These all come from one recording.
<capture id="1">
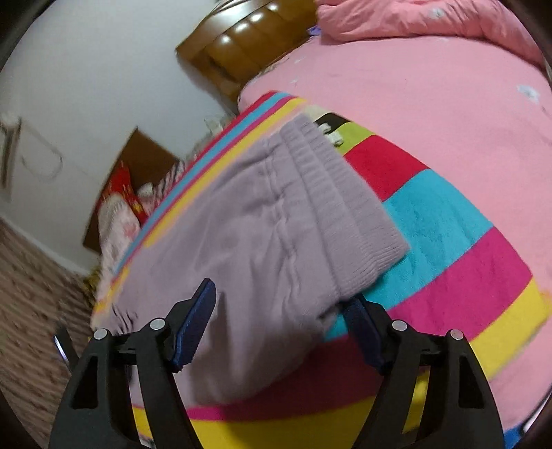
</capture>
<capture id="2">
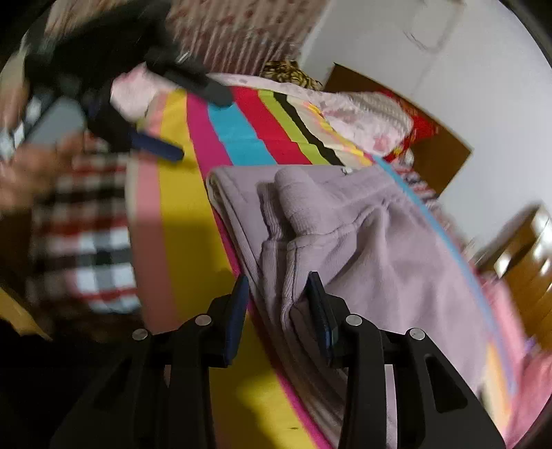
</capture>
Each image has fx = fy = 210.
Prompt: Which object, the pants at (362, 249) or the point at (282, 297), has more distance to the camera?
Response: The more distant is the pants at (362, 249).

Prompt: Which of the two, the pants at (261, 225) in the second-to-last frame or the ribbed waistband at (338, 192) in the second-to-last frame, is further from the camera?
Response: The pants, by depth.

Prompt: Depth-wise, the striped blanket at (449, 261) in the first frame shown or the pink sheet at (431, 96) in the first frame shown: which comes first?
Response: The striped blanket, I think.

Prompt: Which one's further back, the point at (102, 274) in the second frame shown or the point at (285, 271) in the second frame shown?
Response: The point at (102, 274) in the second frame shown is the more distant one.

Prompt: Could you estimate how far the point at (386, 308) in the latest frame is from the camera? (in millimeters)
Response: Maybe 119 mm.

